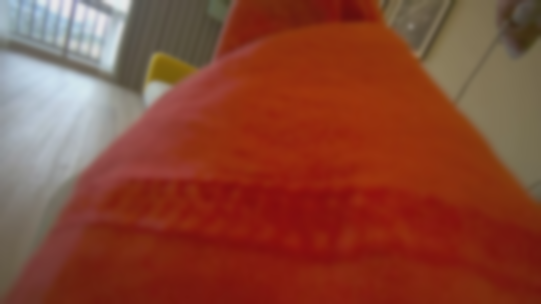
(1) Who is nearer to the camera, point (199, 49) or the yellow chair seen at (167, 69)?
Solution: The yellow chair seen at (167, 69), I think.
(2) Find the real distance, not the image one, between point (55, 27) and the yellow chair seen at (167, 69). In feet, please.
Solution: Around 5.2 ft.
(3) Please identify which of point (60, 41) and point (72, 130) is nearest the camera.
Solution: It's point (72, 130).
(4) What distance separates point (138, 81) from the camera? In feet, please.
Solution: Roughly 10.6 ft.
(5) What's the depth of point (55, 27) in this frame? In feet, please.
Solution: Approximately 8.4 ft.
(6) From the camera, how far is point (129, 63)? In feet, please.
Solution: About 10.1 ft.
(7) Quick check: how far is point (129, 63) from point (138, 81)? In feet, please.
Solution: roughly 0.9 ft
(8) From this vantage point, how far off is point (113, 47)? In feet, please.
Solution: Somewhere near 9.9 ft.
